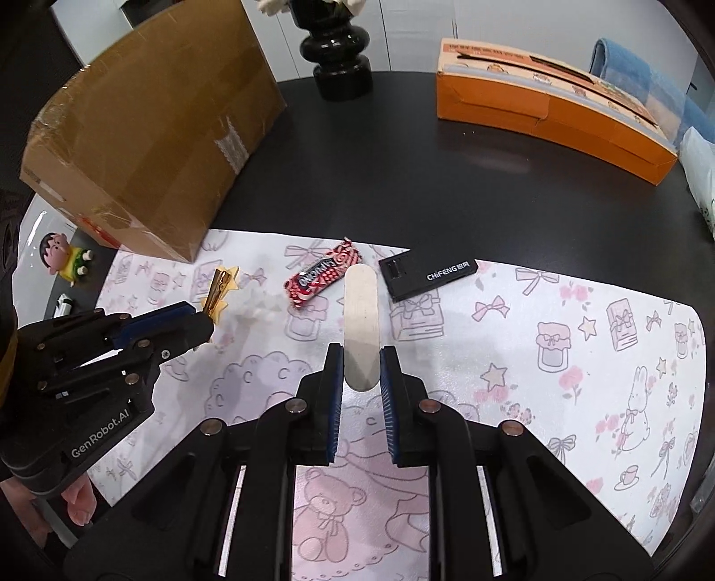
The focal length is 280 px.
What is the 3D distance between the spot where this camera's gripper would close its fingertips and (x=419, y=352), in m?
0.066

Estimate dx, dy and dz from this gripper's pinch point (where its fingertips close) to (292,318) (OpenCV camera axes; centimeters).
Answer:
(-5.2, -1.0, 7.7)

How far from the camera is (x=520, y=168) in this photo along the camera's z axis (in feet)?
0.742

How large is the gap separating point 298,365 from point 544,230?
230 millimetres

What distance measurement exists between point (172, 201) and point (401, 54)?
109.7 cm

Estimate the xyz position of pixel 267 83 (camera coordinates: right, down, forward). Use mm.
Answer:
(-120, -264, 277)

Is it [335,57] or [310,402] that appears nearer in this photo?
[310,402]

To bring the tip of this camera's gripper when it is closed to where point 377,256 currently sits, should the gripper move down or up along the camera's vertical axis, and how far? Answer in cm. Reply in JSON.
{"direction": "up", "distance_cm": 5.8}

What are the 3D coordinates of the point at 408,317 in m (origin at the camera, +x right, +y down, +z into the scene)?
(0.035, 0.023, 0.191)

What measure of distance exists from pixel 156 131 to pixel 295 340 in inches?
8.54

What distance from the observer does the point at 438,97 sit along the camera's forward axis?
0.243m

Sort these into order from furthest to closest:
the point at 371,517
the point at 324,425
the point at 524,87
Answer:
1. the point at 524,87
2. the point at 371,517
3. the point at 324,425

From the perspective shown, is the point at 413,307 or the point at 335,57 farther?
the point at 335,57

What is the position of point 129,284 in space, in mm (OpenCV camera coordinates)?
(-294, 1, 264)

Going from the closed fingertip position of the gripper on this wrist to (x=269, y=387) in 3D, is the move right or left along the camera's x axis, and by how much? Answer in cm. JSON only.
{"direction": "left", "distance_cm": 6.7}

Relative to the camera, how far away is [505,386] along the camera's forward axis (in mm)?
159

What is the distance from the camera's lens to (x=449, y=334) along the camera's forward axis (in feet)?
0.595

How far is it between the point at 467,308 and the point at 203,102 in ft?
1.000

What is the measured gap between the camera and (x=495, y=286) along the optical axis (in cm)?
18.8

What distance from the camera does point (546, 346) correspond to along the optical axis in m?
0.163

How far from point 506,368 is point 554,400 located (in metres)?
0.049

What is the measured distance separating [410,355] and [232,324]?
146 millimetres

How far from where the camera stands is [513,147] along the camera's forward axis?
9.42 inches

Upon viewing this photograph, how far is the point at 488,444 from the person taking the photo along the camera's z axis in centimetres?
6.3

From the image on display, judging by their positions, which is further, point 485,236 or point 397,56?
point 397,56

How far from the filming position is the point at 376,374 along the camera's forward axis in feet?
0.406

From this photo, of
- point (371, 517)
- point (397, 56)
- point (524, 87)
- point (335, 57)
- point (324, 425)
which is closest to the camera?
point (324, 425)
